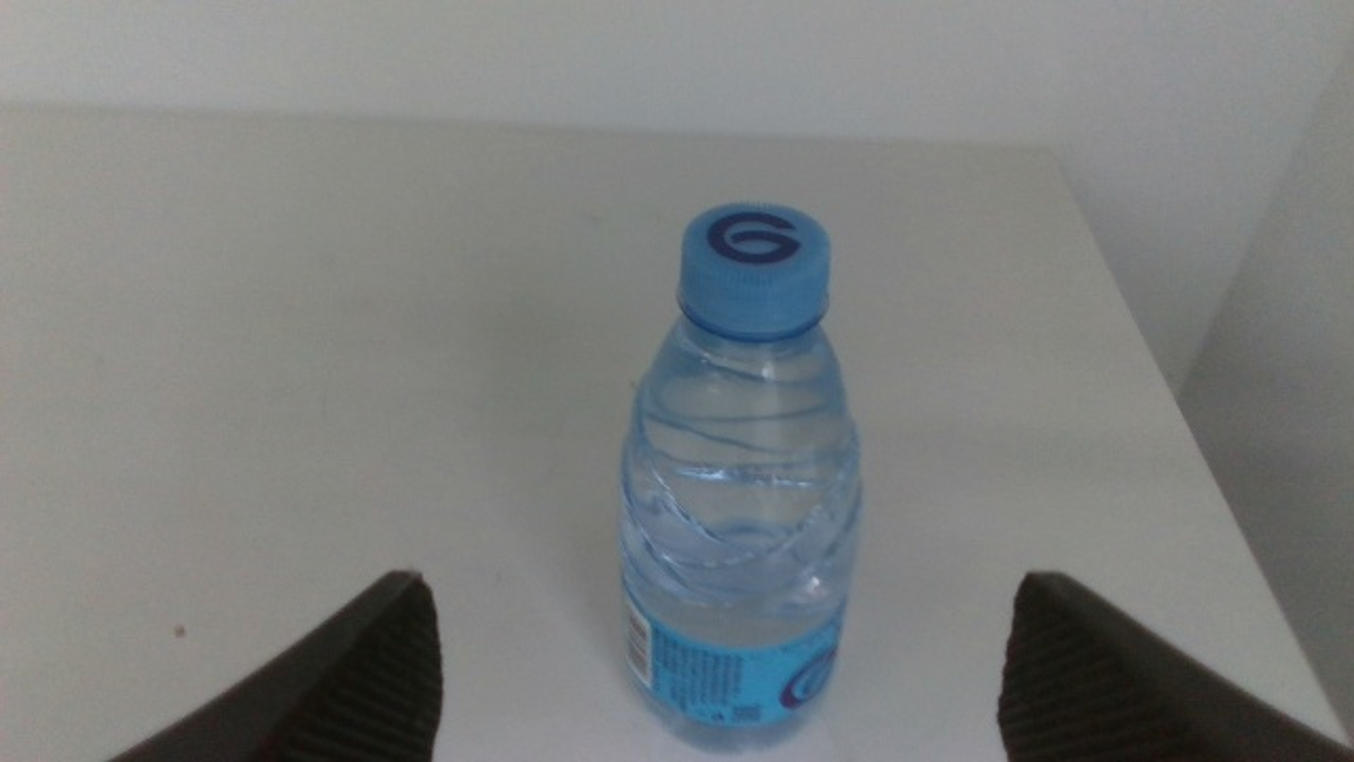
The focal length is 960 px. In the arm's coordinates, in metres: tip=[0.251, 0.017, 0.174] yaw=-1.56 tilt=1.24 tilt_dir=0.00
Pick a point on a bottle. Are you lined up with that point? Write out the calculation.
Bottle: pixel (739, 509)
Where the gripper would land if it went straight down: below the picture
Gap right in the picture ≈ 0.008 m
Gap up in the picture ≈ 0.079 m
Picture right, in the arm's axes = (cos(yaw), sin(yaw)) = (cos(-1.56), sin(-1.56)) = (0.011, -1.000)
Picture up, in the arm's axes = (-sin(yaw), cos(yaw)) = (1.000, 0.011)
Move = gap right · picture right + gap up · picture up = 0.008 · (0.011, -1.000) + 0.079 · (1.000, 0.011) = (0.079, -0.007) m
Target = tip + move = (0.251, 0.017) + (0.079, -0.007) = (0.330, 0.010) m
Length of the move = √(0.079² + (-0.007)²) = 0.079 m
Lined up (within 0.02 m)? 0.079 ≥ 0.02, so no
